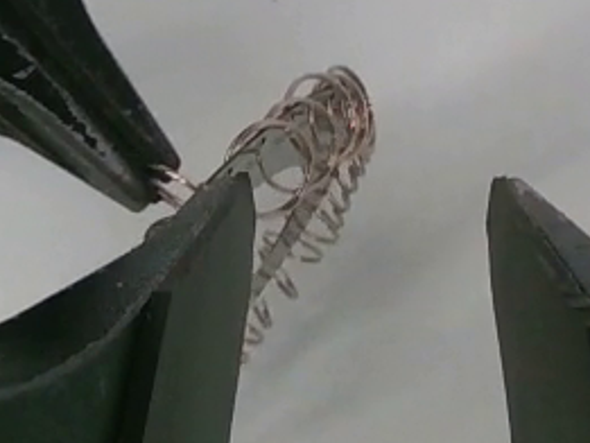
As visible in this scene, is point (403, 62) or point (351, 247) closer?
point (351, 247)

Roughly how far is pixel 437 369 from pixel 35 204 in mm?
185

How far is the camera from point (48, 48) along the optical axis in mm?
153

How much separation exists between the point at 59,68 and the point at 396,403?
23.6cm

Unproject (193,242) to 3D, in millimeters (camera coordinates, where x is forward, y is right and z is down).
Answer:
(115, -13, 2)

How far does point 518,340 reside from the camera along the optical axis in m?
0.120

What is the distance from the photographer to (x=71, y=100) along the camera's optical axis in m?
0.159

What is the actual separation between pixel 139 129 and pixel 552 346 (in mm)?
98

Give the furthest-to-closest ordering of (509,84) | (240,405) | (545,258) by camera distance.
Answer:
(509,84) → (240,405) → (545,258)

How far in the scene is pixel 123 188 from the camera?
0.178 metres

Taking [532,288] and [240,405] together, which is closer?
[532,288]

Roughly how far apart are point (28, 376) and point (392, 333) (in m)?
0.298

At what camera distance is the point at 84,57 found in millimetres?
156

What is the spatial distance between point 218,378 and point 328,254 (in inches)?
10.17

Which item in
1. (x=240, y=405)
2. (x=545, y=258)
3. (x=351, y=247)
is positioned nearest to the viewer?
(x=545, y=258)

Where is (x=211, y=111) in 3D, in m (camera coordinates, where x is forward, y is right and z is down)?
(0.410, -0.038, -0.051)

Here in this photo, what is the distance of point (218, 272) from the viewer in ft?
0.398

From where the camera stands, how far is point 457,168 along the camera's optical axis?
39.4cm

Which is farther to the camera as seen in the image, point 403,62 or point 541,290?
point 403,62

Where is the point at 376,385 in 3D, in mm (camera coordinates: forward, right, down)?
(358, 33, 64)

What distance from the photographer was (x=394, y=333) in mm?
366

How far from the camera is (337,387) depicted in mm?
359

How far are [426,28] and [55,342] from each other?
36.5cm
